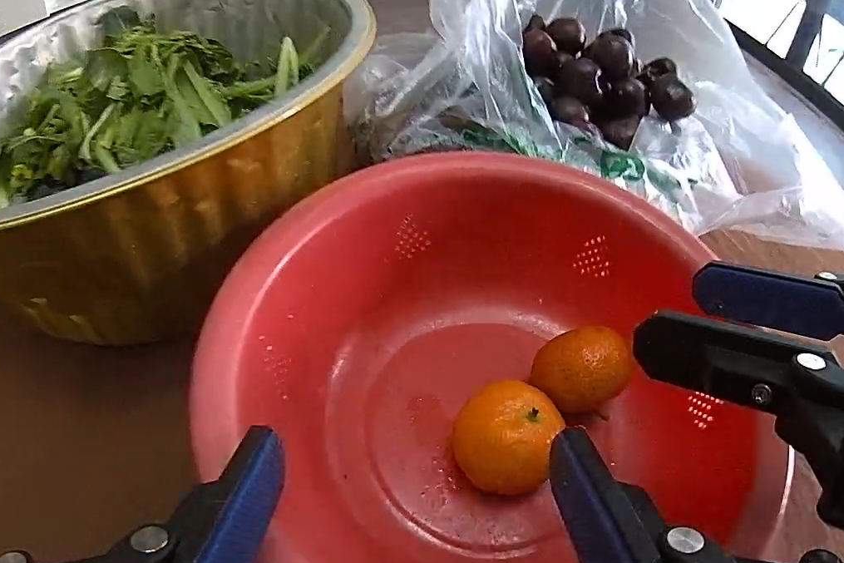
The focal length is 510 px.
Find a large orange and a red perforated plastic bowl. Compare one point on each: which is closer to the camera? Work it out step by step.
Large orange: at (507, 424), depth ~ 16.1 cm
Red perforated plastic bowl: at (420, 281), depth ~ 21.9 cm
Comparison: 16.1 < 21.9
Closer: large orange
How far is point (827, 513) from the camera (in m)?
0.068
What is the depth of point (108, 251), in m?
0.149
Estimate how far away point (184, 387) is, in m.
0.197
